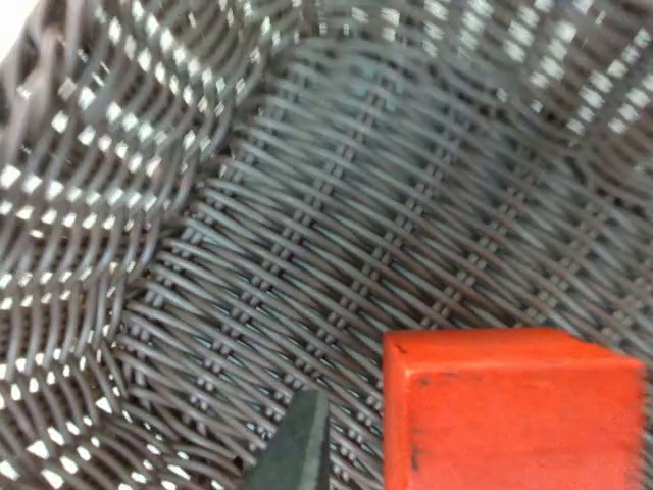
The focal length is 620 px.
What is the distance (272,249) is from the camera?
17.6 cm

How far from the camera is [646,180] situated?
0.163m

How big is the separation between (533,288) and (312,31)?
95mm

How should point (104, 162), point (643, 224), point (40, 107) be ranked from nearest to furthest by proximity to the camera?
point (40, 107)
point (104, 162)
point (643, 224)

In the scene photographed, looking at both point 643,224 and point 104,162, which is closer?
point 104,162

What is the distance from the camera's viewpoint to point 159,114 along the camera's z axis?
156 millimetres

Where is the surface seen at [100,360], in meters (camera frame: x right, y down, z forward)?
(-0.065, 0.028, 0.180)

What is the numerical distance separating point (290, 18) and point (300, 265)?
0.067 meters

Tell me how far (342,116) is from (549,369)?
0.088 meters

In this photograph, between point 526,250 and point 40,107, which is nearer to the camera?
point 40,107

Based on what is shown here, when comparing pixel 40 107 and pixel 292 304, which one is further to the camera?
pixel 292 304

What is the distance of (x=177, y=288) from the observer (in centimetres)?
17.9

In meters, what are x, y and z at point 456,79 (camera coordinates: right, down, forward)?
(0.036, -0.050, 0.170)

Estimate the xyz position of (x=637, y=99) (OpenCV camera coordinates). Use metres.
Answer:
(0.073, -0.038, 0.146)

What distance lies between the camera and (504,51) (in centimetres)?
15.8

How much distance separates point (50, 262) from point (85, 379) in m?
0.036

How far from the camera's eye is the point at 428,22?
16.3cm

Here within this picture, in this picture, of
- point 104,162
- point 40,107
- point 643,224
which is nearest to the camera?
point 40,107

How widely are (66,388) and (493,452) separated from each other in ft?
0.361

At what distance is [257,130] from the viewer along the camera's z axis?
174 millimetres

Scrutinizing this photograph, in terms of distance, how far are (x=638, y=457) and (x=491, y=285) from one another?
61 millimetres

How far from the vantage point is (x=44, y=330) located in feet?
0.535

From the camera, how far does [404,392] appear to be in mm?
129
